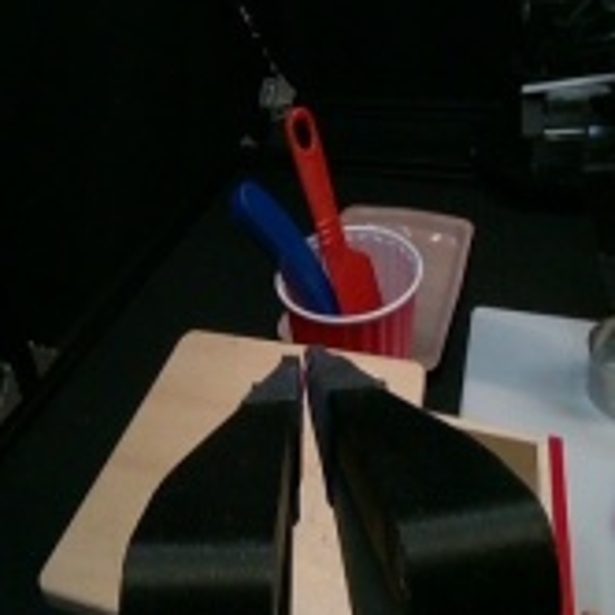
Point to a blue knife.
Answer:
[279, 216]

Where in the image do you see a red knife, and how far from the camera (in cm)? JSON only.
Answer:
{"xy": [316, 187], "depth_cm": 41.7}

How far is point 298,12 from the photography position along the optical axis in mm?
873

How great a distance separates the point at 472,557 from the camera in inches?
2.88

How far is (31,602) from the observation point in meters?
0.39

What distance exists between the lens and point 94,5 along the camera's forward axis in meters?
0.56

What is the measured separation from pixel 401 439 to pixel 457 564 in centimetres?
2.4

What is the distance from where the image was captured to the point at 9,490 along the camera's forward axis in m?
0.47

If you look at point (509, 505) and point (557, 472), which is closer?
point (509, 505)

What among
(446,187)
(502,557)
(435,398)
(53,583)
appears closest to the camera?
(502,557)

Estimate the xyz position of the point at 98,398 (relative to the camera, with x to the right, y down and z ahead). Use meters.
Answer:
(-0.195, 0.063, 0.535)

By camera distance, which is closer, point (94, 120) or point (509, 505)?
point (509, 505)

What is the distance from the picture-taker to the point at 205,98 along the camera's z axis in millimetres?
763

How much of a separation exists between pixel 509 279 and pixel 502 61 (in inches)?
12.98

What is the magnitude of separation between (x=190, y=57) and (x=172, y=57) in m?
0.04

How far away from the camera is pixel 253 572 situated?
72 millimetres

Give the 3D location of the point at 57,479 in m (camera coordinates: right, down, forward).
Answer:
(-0.205, 0.106, 0.470)

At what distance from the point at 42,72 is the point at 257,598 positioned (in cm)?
53.5

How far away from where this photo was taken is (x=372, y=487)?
87 millimetres
